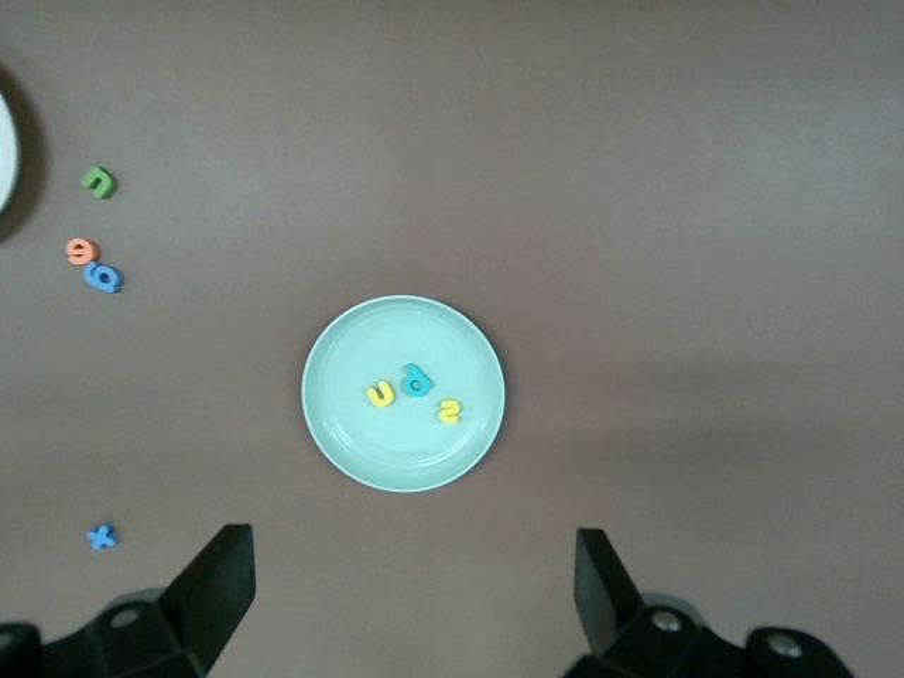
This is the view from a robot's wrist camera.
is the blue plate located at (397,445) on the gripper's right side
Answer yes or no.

No.

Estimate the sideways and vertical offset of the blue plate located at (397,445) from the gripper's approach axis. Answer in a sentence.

The in-plane displacement from the gripper axis to the blue plate located at (397,445) amounts to 1.8 inches left and 3.7 inches down.

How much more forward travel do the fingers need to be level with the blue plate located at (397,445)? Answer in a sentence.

The blue plate located at (397,445) lies ahead of the gripper tips, along the gripper axis, by 15.4 inches.

